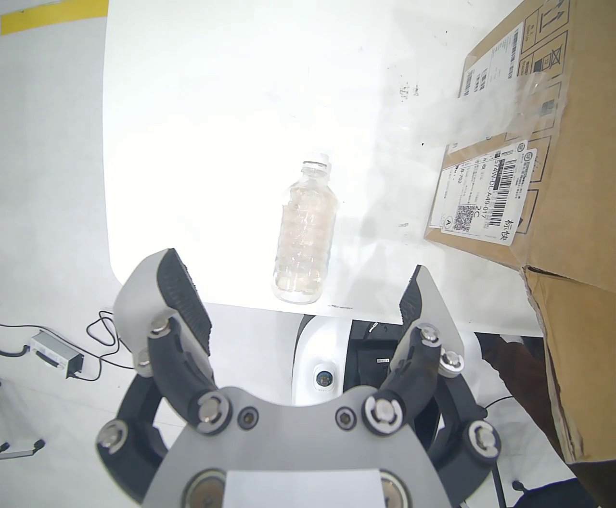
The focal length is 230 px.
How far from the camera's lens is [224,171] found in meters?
0.31

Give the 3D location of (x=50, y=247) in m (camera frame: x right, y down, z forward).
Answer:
(-1.178, -0.043, 1.007)

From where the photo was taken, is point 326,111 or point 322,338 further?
point 322,338

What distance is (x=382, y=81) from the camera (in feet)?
0.91

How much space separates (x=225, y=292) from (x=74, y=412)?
1.69m

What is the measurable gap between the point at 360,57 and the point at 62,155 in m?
1.31

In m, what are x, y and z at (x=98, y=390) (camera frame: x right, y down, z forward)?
(-1.086, 0.724, 1.156)

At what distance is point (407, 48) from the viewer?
26.6 centimetres

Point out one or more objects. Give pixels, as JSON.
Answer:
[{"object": "clear plastic bottle", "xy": [304, 240]}]

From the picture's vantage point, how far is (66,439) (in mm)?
1248

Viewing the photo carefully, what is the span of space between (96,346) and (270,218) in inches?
53.47

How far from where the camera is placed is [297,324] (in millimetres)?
1034

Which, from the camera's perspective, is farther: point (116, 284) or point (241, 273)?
point (116, 284)

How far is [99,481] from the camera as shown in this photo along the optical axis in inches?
51.50

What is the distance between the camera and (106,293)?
1040 millimetres

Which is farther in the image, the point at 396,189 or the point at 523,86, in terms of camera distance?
the point at 396,189

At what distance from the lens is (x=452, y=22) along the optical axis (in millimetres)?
255

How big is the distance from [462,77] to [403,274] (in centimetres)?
26.5
